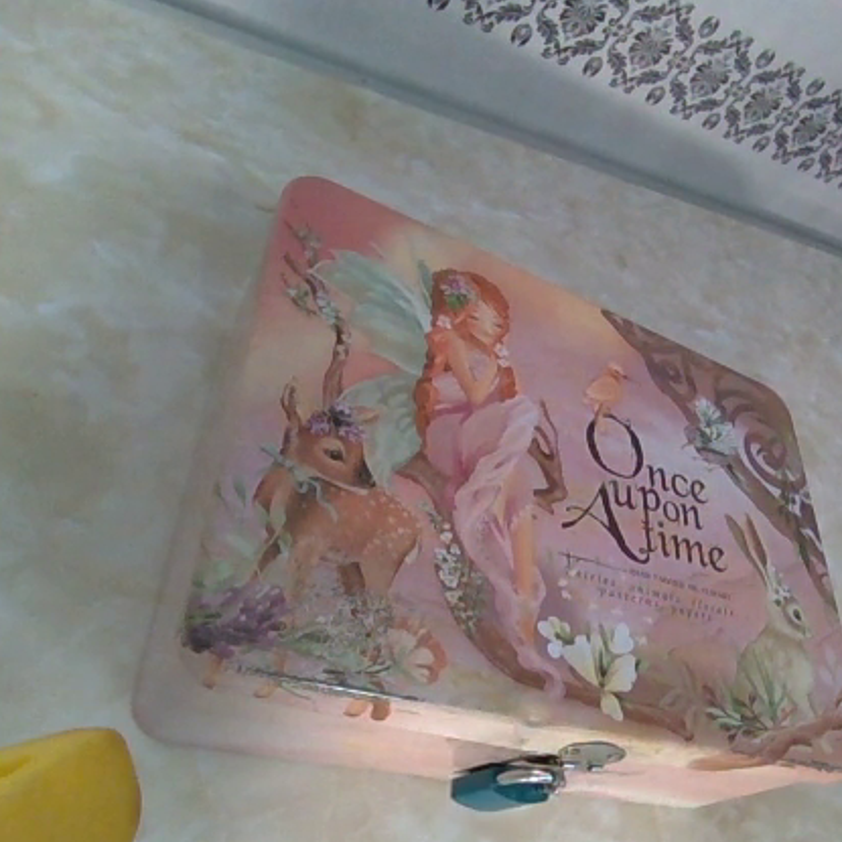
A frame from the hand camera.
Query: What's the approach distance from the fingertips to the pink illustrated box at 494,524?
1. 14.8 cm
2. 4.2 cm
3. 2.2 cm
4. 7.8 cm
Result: 1. 14.8 cm
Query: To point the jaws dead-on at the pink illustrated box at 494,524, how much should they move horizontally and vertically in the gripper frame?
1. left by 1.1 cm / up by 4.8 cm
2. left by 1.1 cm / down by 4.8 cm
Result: 2. left by 1.1 cm / down by 4.8 cm
